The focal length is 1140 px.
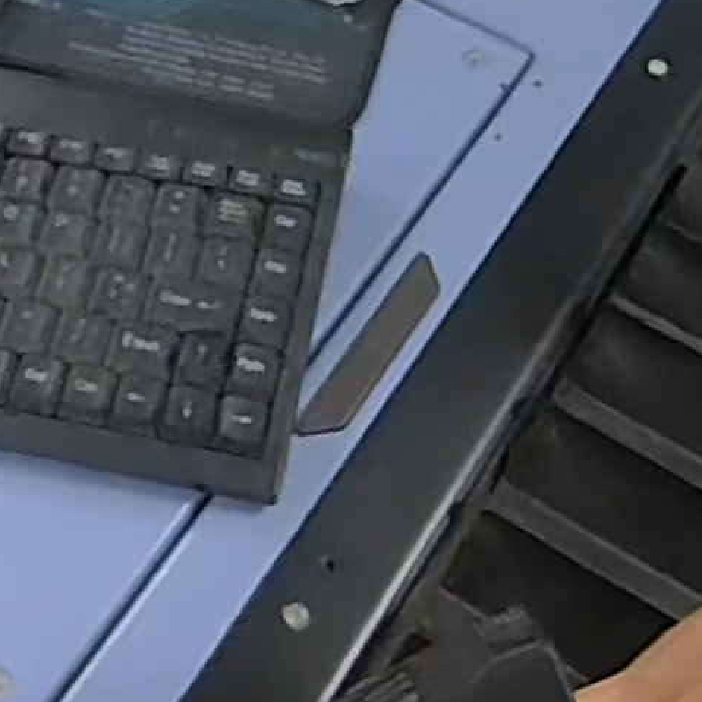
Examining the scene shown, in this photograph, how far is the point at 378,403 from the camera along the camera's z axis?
39.3cm

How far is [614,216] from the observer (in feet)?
1.471

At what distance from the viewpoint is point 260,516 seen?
0.363 meters

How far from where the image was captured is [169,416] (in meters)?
0.362

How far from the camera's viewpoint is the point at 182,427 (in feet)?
1.184

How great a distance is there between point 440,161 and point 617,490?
14.1cm

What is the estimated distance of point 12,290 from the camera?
377mm

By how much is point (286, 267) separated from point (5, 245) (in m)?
0.098

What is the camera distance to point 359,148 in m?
0.445

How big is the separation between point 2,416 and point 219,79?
176 millimetres

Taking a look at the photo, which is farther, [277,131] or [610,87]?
[610,87]

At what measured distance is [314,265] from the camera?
39.7cm

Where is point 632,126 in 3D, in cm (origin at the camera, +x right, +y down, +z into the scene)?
(11.2, -9.1, 47.0)

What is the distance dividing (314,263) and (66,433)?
0.104 m

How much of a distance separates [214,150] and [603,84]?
0.562 ft

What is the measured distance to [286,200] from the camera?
0.400 metres

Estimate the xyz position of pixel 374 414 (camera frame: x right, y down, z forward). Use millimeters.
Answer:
(7, 21, 391)

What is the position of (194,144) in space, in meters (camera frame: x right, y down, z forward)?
(-0.058, -0.076, 0.409)

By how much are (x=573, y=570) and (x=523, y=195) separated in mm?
149
